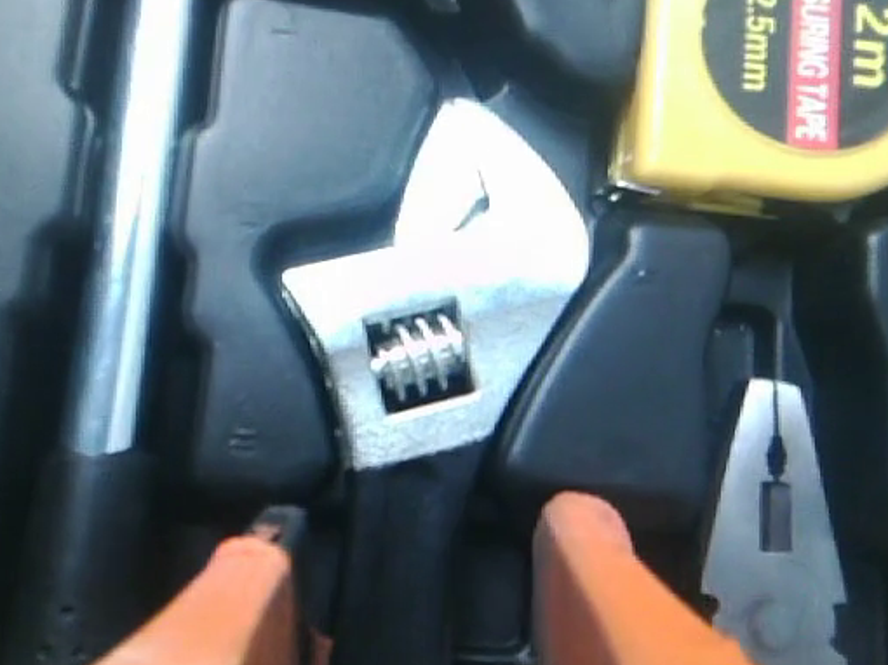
### The adjustable wrench: lateral and vertical shift needed to align the TCP?
0.003 m right and 0.024 m up.

### Give the up/down error between the gripper's forward axis and the yellow tape measure, measured in the wrist camera view.
0.063 m up.

### How far must I push the gripper forward so the fingertips line up with the hammer shaft?
Roughly 0.034 m.

### How far forward must the end effector still travel before its fingertips draw level with the yellow tape measure?
Roughly 0.054 m.

